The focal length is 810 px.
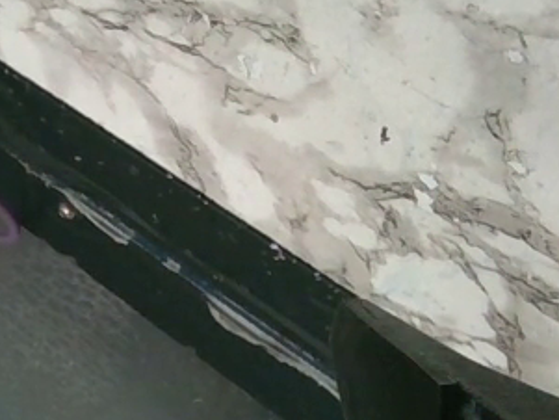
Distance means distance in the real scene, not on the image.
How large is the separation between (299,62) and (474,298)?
129mm

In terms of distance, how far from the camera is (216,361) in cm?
50.5

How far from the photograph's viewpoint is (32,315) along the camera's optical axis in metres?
0.613

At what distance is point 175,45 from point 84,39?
6.2 centimetres

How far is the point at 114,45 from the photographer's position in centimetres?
40.6

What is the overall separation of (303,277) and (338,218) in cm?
5.1

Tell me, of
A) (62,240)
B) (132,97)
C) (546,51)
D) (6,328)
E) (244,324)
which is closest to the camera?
(546,51)

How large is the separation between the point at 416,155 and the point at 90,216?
0.744ft

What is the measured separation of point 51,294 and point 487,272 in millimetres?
337

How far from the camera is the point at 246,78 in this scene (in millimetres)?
374

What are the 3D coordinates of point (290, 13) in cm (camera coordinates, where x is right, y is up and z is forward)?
(0.3, 8.2, 34.3)

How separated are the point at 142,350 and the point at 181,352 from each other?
0.132ft

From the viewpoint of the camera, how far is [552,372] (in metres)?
0.377

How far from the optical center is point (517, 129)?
321mm

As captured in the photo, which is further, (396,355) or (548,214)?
(548,214)

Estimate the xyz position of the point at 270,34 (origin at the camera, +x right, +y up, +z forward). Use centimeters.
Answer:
(-0.5, 7.6, 35.3)

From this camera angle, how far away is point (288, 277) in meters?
0.433

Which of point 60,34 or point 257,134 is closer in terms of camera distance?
point 257,134

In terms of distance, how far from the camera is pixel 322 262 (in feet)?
1.355

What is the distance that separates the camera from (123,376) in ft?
1.914

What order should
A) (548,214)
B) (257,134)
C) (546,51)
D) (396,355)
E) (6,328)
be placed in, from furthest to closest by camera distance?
(6,328)
(257,134)
(548,214)
(546,51)
(396,355)

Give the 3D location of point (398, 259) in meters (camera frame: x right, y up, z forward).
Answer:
(0.052, -0.023, 0.386)

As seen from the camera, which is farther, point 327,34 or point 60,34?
point 60,34
